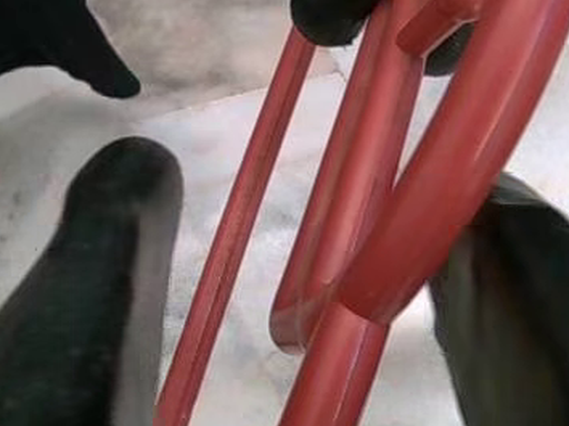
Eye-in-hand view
1. How far into the scene is the spot at (362, 306), counting from the camera? (in cm) Round it. Write numbers in words.
Eight centimetres.
2. How far into the scene is the spot at (344, 156), counting from the camera? (in cm) Round it. Write numbers in words.
Ten centimetres.
3. How far into the scene is the spot at (235, 266), counting from the camera? (in cm) Round it. Write numbers in words.
Seventeen centimetres.
4. How far into the scene is the spot at (446, 335), counting from the camera? (in cm) Round it. Write numbers in words.
Nine centimetres.
5. How far into the scene is the spot at (429, 20), counting from the camera? (in cm) Round it. Write numbers in words.
Nine centimetres.
